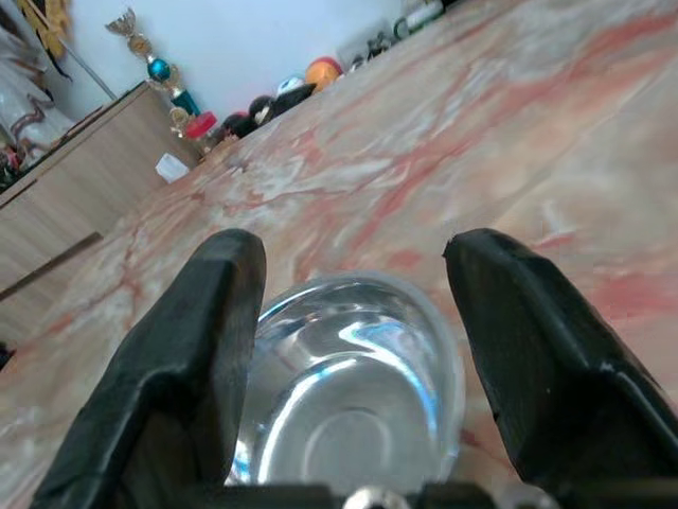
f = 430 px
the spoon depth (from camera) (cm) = Spoon not visible.
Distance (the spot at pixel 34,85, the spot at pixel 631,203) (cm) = 144.0
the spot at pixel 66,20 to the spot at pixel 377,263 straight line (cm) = 129.5
